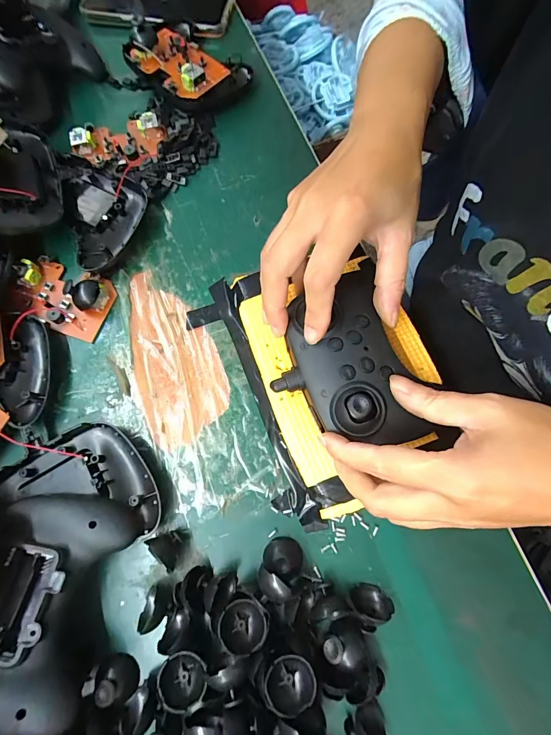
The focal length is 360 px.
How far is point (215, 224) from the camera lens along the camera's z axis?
1.077 feet

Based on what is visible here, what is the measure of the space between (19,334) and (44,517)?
147mm

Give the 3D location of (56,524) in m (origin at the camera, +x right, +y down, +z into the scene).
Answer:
(-0.138, 0.099, 0.227)

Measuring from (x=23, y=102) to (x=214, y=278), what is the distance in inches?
9.82

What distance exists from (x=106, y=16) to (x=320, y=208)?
41.2 centimetres

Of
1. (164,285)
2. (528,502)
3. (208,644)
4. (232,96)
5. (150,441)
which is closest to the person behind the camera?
(528,502)

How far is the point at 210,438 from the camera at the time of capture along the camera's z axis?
0.884 ft

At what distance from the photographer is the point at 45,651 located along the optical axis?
0.665 ft

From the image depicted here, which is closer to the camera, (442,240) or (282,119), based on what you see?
(442,240)

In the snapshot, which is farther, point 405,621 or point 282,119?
point 282,119

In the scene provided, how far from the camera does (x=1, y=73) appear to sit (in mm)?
317

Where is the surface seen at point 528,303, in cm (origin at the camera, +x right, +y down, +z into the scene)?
(14.8, -3.8, 21.1)

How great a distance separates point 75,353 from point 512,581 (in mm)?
357

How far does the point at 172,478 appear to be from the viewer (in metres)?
0.262

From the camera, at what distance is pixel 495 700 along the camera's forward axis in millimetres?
222

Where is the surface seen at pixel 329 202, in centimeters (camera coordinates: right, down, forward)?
(3.0, -9.1, 19.8)

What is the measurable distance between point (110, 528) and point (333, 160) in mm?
268

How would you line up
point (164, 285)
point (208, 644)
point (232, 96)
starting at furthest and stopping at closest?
1. point (232, 96)
2. point (164, 285)
3. point (208, 644)

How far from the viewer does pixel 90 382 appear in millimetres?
288

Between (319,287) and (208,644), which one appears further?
(208,644)

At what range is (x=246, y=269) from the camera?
12.36 inches

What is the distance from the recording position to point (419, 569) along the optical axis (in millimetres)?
241

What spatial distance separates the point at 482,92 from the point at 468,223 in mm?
126
